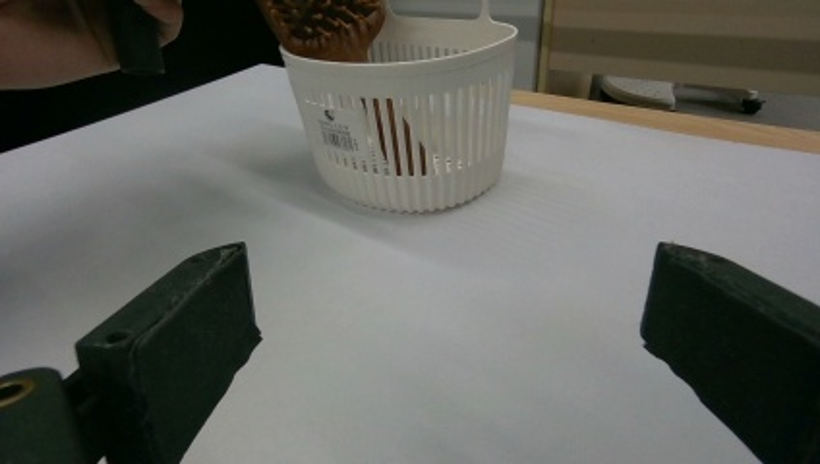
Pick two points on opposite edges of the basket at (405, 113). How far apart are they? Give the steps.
True size ≈ 13.3 cm
Edges: (301, 112), (507, 104)
Size in the image = sqrt((507 - 301)^2 + (112 - 104)^2) = 206 px
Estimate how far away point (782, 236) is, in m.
0.24
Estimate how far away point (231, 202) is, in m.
0.32
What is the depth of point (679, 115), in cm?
40.2
